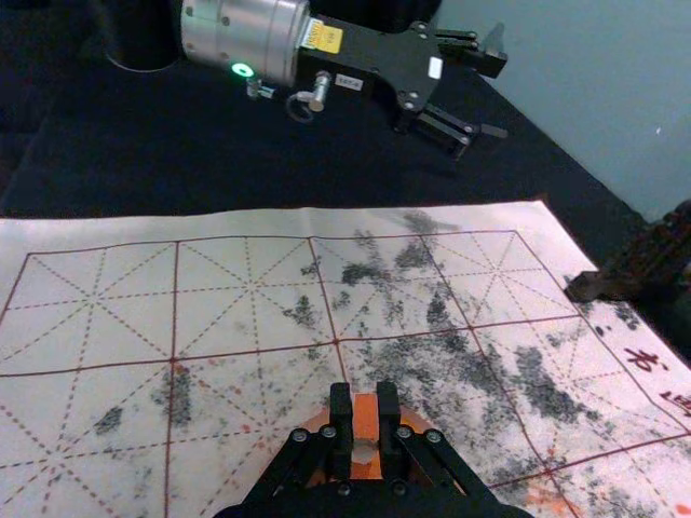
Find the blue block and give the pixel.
not in this picture
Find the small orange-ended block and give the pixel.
(366, 410)
